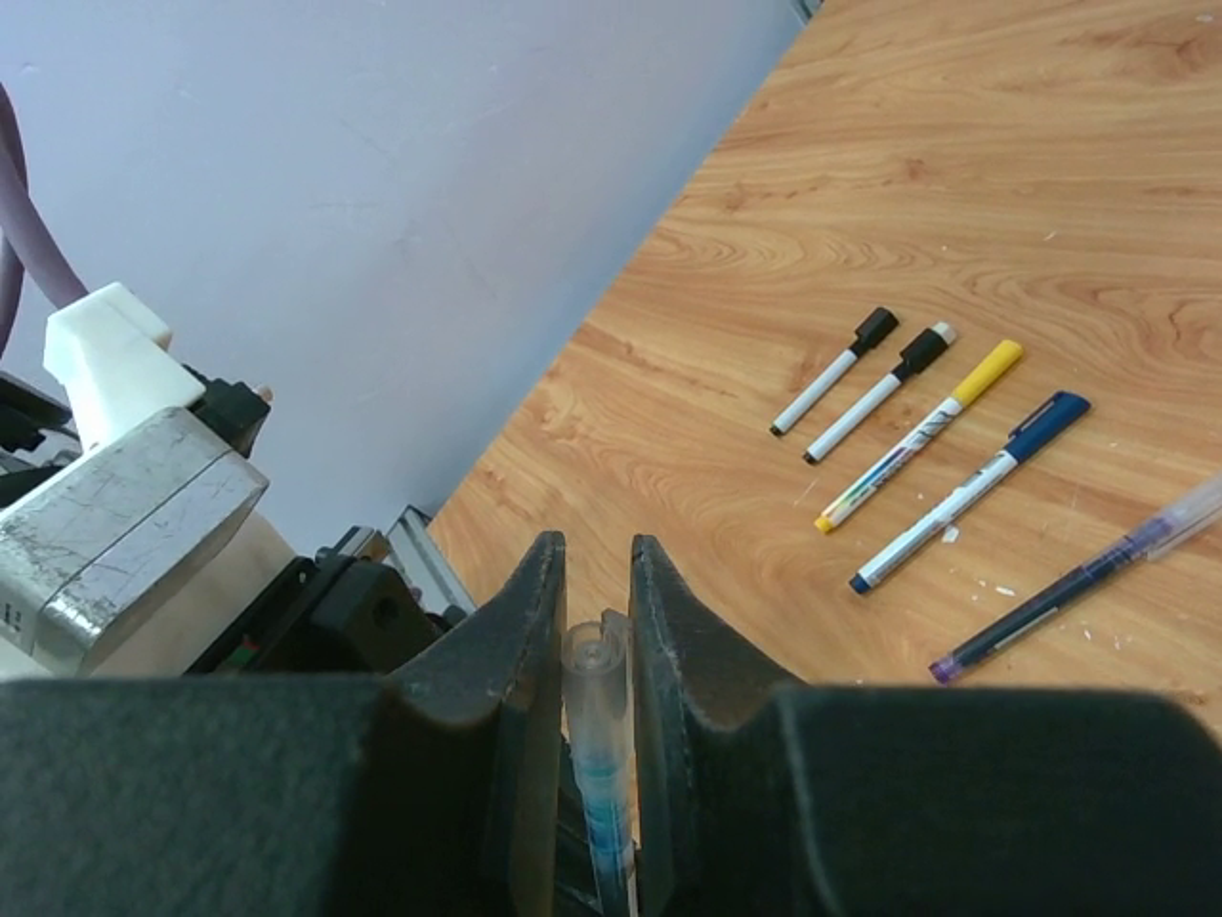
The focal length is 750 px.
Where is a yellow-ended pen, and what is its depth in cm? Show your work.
Location: (1007, 352)
Opposite edges: (820, 530), (1017, 344)
Span in pixels = sqrt((1017 - 820)**2 + (530 - 344)**2) = 271 px
Physical span ~ 14.2 cm
Distance from the camera = focal length * physical span / span in pixels = 750 * 14.2 / 271 = 39.3 cm
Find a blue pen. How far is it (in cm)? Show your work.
Location: (1062, 409)
Opposite edges: (853, 589), (1078, 396)
Span in pixels = sqrt((1078 - 853)**2 + (589 - 396)**2) = 296 px
Physical span ~ 13.9 cm
Distance from the camera = focal length * physical span / span in pixels = 750 * 13.9 / 296 = 35.2 cm
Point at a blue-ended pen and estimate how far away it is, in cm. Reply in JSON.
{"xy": [1198, 507], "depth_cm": 29.2}
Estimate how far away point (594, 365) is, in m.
0.700
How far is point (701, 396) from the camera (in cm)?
56.4
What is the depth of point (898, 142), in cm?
56.8
